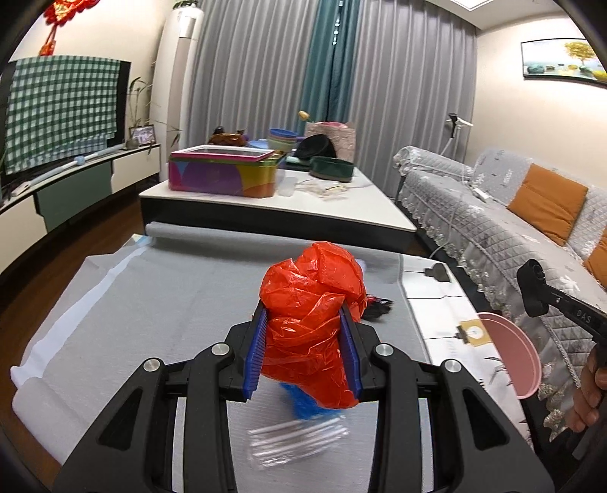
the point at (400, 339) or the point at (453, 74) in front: point at (400, 339)
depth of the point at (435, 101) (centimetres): 173.8
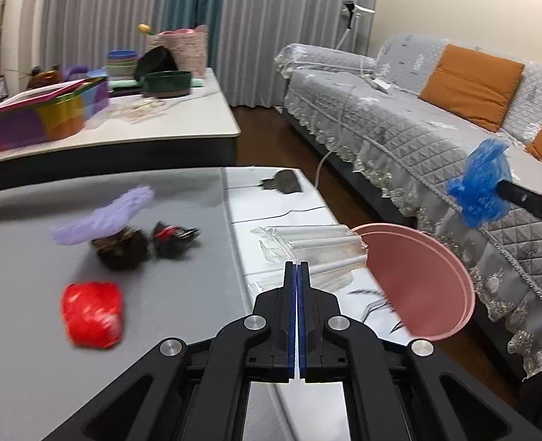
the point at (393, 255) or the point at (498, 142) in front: point at (498, 142)
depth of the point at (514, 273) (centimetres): 38.7
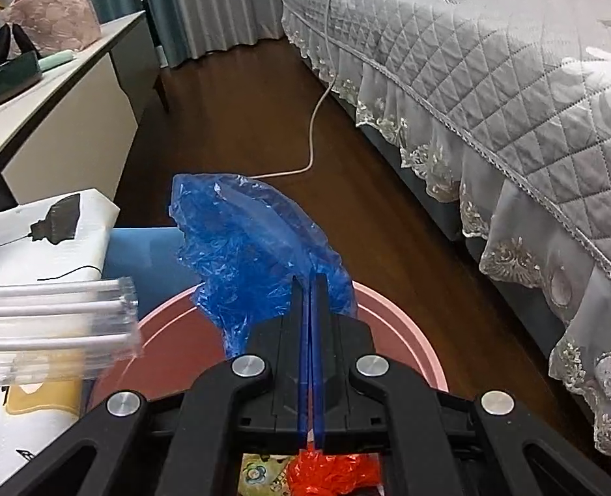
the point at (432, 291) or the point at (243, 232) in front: point at (243, 232)
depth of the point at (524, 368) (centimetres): 48.4
